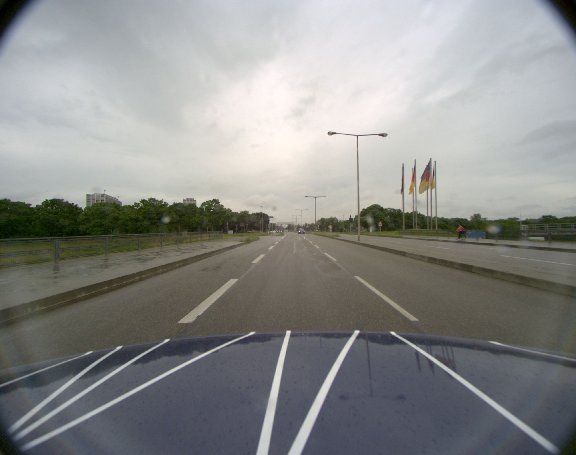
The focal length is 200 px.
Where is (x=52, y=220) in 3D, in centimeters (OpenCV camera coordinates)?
(-6605, -267, 5639)

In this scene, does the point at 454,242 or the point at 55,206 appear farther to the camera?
the point at 55,206

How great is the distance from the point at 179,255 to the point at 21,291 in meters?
6.55

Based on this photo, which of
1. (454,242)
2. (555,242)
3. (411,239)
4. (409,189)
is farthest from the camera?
(409,189)

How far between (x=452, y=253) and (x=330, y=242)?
35.5ft

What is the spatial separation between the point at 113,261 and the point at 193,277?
5477mm

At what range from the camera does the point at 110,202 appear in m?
62.4

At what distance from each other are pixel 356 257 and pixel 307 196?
4466cm

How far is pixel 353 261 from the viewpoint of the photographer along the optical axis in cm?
946

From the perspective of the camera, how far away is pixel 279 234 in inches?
1985

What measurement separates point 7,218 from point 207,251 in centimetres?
8272

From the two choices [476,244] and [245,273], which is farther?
[476,244]

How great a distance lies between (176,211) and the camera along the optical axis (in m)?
57.4

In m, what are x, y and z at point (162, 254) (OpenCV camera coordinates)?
(-7.70, 1.48, 12.29)

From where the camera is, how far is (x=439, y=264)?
7.45 m

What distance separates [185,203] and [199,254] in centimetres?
5515

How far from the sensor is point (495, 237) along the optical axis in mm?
22038

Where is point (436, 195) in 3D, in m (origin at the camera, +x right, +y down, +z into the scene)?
(39.59, -9.14, 54.30)

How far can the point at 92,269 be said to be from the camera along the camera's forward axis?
780 cm

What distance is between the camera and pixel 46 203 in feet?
186

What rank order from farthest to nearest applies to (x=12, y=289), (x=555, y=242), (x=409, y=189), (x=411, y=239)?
1. (x=409, y=189)
2. (x=411, y=239)
3. (x=555, y=242)
4. (x=12, y=289)

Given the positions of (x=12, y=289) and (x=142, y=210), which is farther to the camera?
(x=142, y=210)

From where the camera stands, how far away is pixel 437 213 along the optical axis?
54.3 m
